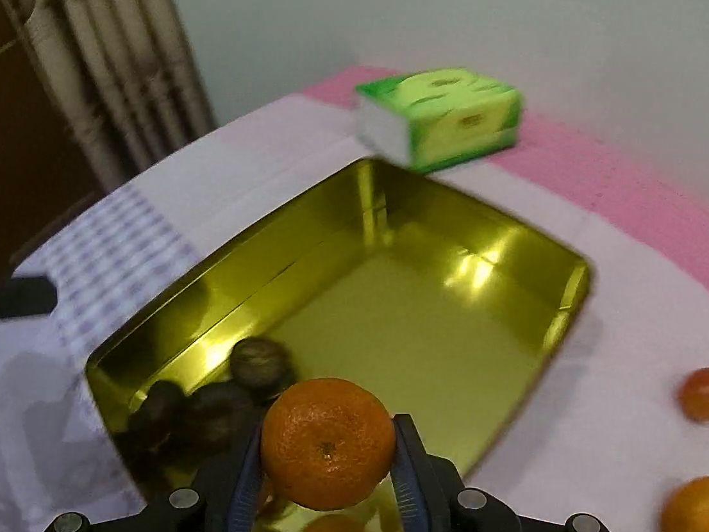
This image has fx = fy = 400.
Query: From this photo, how wide is the orange at pixel (329, 435)? Report lengths in cm. A rough figure will do. Answer in a sentence.
Result: Width-wise, the orange at pixel (329, 435) comes in at 4 centimetres.
